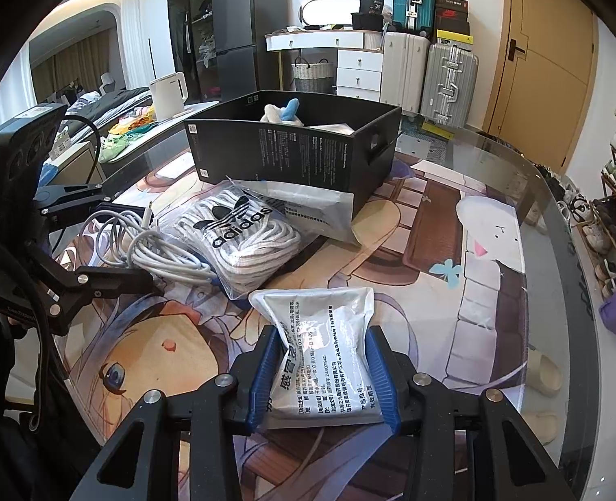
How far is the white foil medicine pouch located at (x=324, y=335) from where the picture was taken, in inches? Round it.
5 inches from the camera.

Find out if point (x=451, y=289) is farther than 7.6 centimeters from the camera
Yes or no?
Yes

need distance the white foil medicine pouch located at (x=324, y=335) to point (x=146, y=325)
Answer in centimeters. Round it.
approx 12 centimeters

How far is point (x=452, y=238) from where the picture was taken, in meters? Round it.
Roughly 0.18 meters.

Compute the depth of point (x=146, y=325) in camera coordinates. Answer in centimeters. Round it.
It's roughly 13 centimeters from the lens.

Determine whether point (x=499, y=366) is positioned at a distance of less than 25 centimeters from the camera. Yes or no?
Yes

